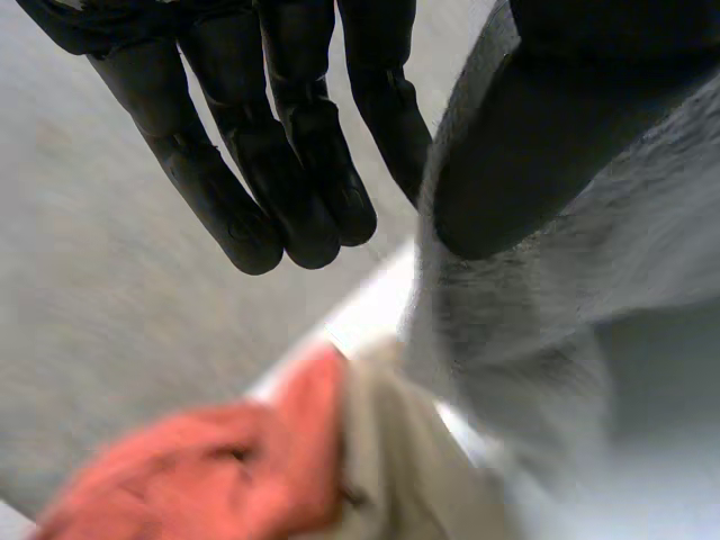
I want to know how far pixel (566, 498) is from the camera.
~0.210 m

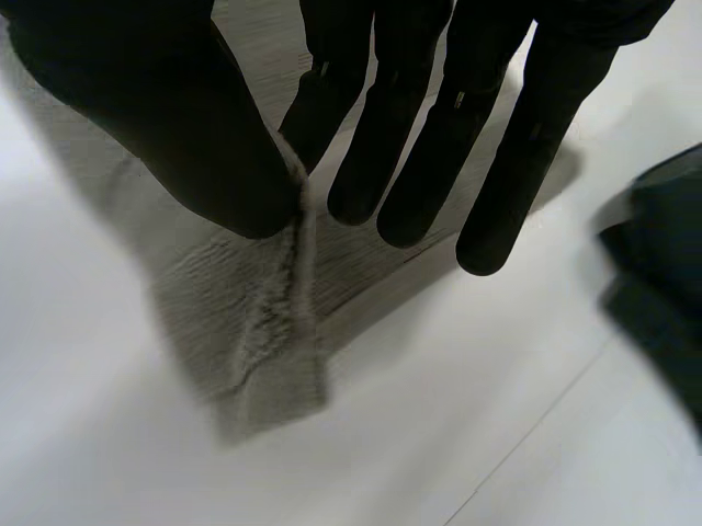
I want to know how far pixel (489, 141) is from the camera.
~0.296 m

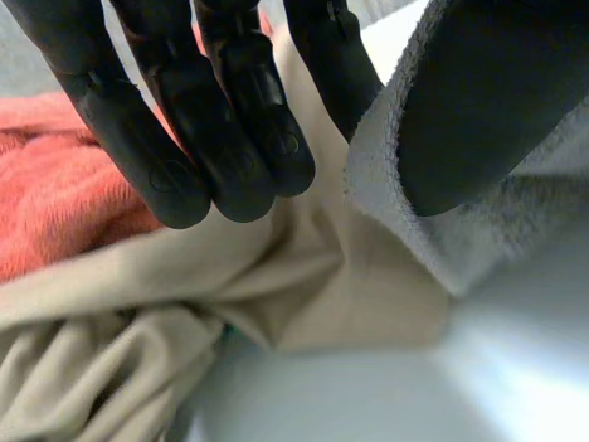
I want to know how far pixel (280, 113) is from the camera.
~0.128 m

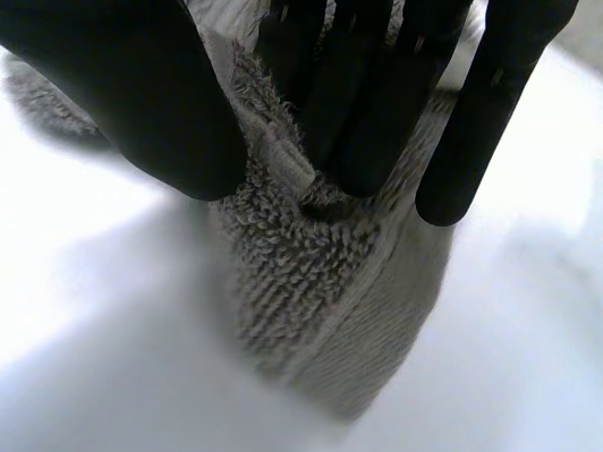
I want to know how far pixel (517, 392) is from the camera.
~0.159 m

